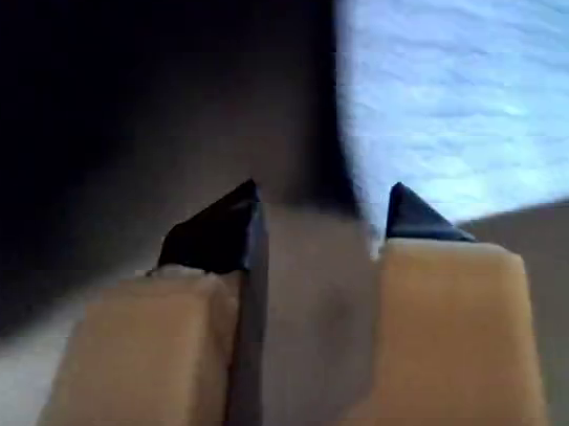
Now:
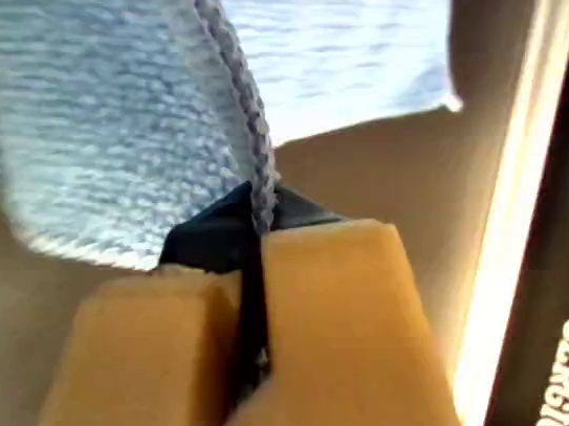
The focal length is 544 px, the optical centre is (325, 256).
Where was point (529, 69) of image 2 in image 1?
out of view
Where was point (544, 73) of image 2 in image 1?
out of view
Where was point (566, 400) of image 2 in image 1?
out of view
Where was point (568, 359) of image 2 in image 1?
out of view
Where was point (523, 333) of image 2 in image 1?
out of view
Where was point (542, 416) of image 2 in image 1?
out of view
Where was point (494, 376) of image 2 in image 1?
out of view
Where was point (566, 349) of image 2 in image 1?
out of view
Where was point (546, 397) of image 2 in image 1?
out of view
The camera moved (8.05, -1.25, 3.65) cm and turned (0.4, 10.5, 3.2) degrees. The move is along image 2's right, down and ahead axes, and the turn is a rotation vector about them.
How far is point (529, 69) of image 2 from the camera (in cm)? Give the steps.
Same point in image 1: out of view, so can't triangulate
Estimated depth: about 41.5 cm
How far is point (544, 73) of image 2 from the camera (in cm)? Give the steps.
Same point in image 1: out of view, so can't triangulate
Estimated depth: about 42.3 cm
